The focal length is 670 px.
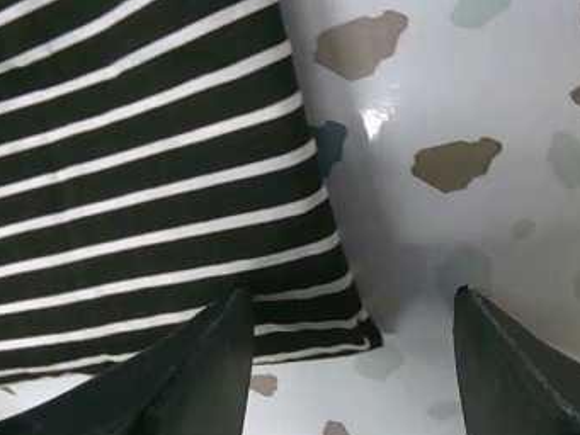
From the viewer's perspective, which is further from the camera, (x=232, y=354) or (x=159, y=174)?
(x=159, y=174)

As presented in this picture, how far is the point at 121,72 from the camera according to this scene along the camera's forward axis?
15.1cm

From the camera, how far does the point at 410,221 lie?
0.145 m

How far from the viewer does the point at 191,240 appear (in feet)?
0.525

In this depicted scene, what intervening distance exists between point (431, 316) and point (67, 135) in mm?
96

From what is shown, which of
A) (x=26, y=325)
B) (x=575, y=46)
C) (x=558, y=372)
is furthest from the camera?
(x=26, y=325)

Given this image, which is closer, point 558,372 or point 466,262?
point 558,372

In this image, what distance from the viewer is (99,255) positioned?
0.564 ft

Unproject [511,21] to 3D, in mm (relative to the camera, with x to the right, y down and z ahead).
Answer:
(40, -36, 119)

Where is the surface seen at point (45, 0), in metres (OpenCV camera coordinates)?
(-0.053, -0.047, 0.151)

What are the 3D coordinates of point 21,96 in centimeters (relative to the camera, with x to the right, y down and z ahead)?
(-6.3, -2.9, 16.4)

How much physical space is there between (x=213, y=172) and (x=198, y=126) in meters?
0.011

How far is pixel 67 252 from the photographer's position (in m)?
0.175

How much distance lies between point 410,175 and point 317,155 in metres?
0.022

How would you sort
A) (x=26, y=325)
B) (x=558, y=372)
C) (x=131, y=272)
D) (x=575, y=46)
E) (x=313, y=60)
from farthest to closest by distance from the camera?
(x=26, y=325), (x=131, y=272), (x=313, y=60), (x=575, y=46), (x=558, y=372)

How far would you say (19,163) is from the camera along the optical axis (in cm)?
17.2

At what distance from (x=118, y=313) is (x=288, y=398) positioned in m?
0.051

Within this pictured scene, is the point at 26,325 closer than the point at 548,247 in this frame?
No

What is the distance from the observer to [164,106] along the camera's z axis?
15.0cm

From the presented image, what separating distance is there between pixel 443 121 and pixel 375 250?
3.5cm

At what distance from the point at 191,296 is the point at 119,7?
2.67 inches

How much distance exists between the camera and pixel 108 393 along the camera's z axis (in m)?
0.090

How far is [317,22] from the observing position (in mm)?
136
